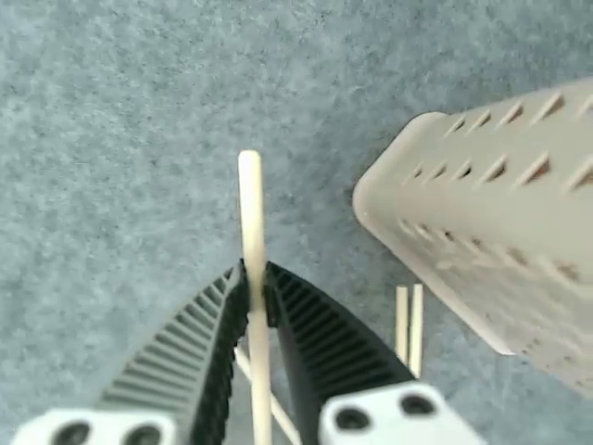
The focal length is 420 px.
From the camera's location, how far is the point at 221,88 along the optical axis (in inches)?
7.90

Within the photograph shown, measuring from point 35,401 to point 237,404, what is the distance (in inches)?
3.78

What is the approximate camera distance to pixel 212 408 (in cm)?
8.7

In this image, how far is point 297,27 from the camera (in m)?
0.205

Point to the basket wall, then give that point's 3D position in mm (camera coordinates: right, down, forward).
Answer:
[491, 213], at (51, -3, 111)

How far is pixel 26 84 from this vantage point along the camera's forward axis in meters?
0.185

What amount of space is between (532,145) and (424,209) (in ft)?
0.136

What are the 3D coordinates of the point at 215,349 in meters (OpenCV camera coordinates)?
(-0.018, 0.028, 0.094)

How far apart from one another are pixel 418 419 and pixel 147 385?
5.2cm

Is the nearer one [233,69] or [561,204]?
[561,204]

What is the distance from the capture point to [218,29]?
0.649 feet

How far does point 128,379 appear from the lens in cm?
8.4

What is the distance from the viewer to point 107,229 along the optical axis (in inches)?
7.76

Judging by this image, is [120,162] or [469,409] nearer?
[120,162]

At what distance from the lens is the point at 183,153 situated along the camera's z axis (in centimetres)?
20.0

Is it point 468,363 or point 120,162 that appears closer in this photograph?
point 120,162

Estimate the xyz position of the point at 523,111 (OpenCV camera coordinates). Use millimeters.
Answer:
(74, -36, 136)

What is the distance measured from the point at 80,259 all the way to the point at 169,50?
0.346 feet
